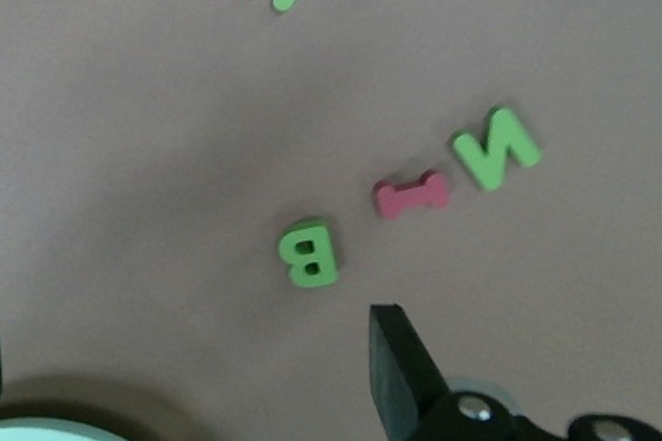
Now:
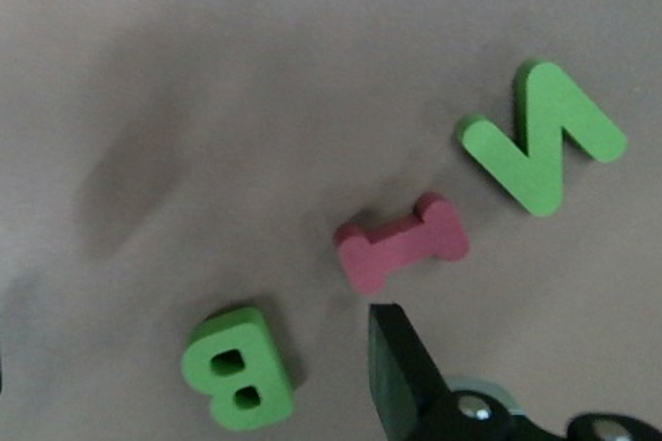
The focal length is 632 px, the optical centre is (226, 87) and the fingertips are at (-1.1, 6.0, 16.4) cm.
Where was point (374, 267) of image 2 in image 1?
[395, 205]
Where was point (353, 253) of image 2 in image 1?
[384, 196]
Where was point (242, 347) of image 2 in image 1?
[314, 239]
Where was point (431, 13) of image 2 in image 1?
[448, 73]
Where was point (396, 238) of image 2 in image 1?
[409, 191]
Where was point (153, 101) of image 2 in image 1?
[290, 97]
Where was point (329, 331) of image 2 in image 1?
[364, 237]
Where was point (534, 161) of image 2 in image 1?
[490, 161]
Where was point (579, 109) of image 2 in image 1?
[518, 136]
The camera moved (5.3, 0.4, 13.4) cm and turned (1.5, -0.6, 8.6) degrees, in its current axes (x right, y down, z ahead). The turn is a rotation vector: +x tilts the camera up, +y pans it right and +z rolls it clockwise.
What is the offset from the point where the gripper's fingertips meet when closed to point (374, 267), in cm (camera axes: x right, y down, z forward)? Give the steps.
Match in image 1: (395, 205)
Lens distortion: small
Without the rotation = (395, 205) rotated by (-1.5, 0.6, -8.6) degrees = (420, 195)
Shift in y = 195 - 267 = -72 px
Pixels from centre = 195 - 87 = 108 px
Depth = (focal length * move down - pixels from centre * move ahead) / shift = (632 * 0.4 - 108 * 13.4) / (-72) = (252.8 - 1447.2) / (-72) = -1194.4 / (-72) = 16.6 cm
Right of the camera = (x - centre x) * depth / focal length = (374 - 226) * 16.6 / 632 = 3.9 cm
Down from the camera = (y - centre y) * depth / focal length = (267 - 87) * 16.6 / 632 = 4.7 cm
Offset = (right, down, depth) - fingertips = (3.9, 4.7, 16.6) - (-1.1, 6.0, 16.4) = (5.0, -1.3, 0.2) cm
Would closing now pinch that exact spot? no
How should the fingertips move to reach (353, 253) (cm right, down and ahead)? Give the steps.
Match in image 1: (384, 196)
Lens distortion: small
Without the rotation = (384, 196) rotated by (-1.5, 0.6, -8.6) degrees = (408, 188)
Shift in y = 188 - 253 = -65 px
Pixels from centre = 188 - 87 = 101 px
Depth = (focal length * move down - pixels from centre * move ahead) / shift = (632 * 0.4 - 101 * 13.4) / (-65) = (252.8 - 1353.4) / (-65) = -1100.6 / (-65) = 16.9 cm
Right of the camera = (x - centre x) * depth / focal length = (353 - 226) * 16.9 / 632 = 3.4 cm
Down from the camera = (y - centre y) * depth / focal length = (253 - 87) * 16.9 / 632 = 4.4 cm
Offset = (right, down, depth) - fingertips = (3.4, 4.4, 16.9) - (-1.1, 6.0, 16.4) = (4.5, -1.6, 0.5) cm
Would closing now pinch that exact spot? maybe
